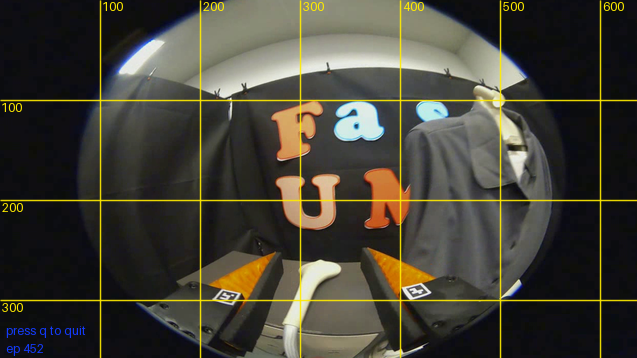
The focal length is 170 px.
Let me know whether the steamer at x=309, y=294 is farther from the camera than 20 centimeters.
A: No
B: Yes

B

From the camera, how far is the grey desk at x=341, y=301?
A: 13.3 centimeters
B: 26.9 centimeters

B

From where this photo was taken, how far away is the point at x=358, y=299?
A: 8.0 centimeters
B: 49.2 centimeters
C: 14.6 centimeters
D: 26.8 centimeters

D

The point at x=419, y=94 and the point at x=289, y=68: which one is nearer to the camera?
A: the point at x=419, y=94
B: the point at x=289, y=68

A

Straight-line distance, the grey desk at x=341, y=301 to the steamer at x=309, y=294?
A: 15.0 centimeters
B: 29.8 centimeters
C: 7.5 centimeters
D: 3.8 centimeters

C

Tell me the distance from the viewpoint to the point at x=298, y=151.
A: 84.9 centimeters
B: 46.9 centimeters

A

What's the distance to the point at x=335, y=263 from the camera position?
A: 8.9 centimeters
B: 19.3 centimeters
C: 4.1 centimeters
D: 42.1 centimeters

D

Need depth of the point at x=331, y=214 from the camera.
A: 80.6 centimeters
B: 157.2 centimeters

A

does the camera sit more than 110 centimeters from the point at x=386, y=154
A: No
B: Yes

A

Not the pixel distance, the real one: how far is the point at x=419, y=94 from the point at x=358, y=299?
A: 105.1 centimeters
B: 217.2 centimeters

A

